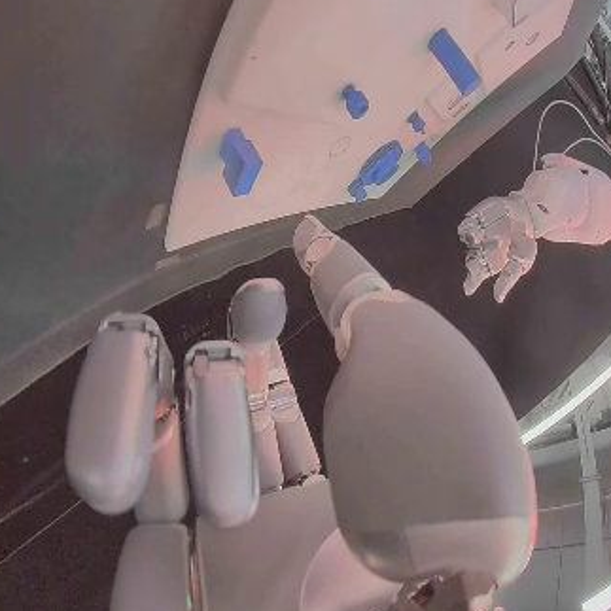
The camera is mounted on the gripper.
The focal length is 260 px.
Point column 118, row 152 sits 99 millimetres from the camera.
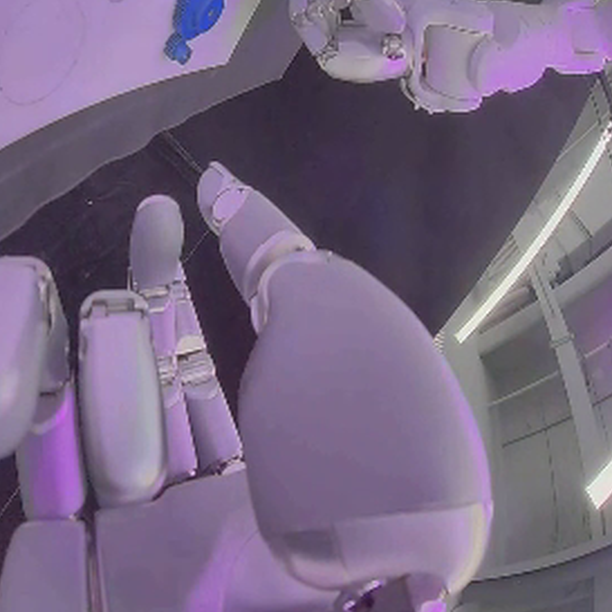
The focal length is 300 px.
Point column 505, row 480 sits 2372 millimetres from the camera.
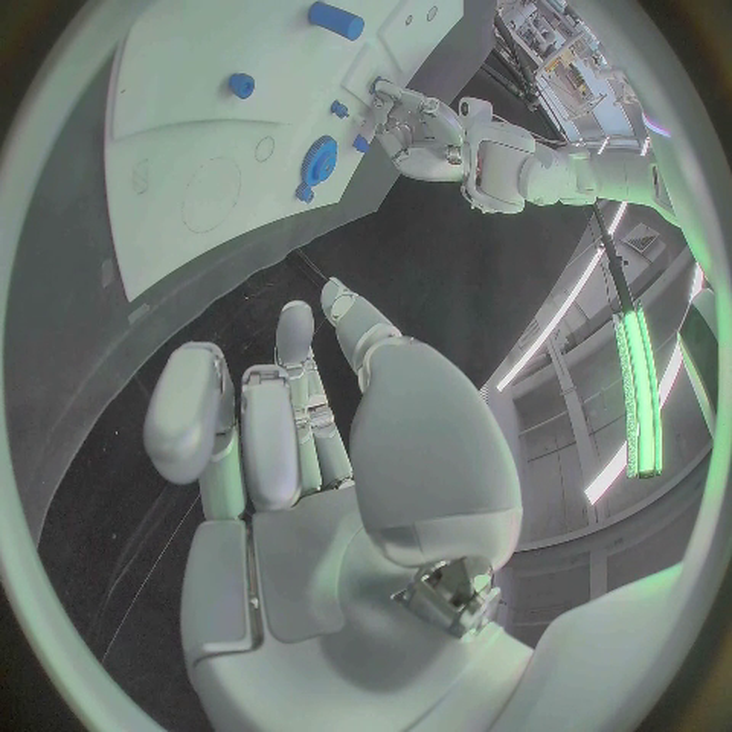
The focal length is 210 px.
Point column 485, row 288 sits 968 millimetres from the camera.
